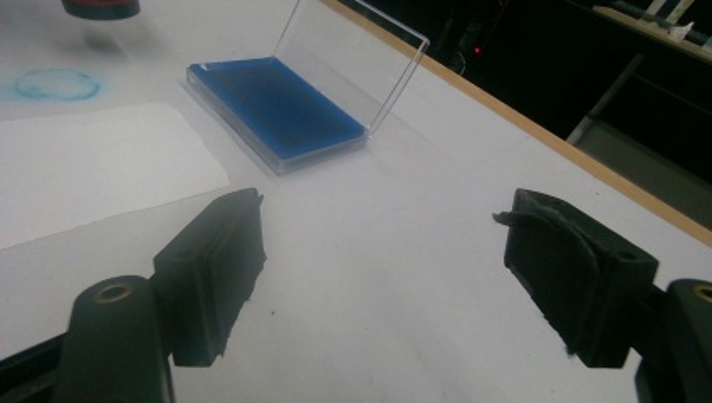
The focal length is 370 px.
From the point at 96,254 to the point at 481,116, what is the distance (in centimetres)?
39.1

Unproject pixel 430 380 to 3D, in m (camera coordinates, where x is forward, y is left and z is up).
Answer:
(0.177, -0.037, -0.087)

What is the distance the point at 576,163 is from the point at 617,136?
4.358 ft

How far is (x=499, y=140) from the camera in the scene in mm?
390

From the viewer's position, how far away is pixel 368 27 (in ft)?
0.992

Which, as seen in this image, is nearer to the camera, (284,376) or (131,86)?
(284,376)

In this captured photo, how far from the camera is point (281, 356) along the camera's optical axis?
166 millimetres

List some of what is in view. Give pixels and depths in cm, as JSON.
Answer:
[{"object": "paper sheet", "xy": [93, 167], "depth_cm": 21.7}]

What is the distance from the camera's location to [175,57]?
0.334 metres

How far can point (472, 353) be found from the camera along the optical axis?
0.194 m

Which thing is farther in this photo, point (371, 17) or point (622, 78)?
point (622, 78)

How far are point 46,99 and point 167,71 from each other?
0.094 m

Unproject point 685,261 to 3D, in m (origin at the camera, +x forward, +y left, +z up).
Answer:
(0.314, -0.287, -0.051)

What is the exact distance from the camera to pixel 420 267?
229mm

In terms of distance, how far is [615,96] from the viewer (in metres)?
1.433

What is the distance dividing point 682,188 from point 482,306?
163.5 cm

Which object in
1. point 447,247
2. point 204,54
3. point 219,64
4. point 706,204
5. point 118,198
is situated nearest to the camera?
point 118,198

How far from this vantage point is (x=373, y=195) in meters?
0.268
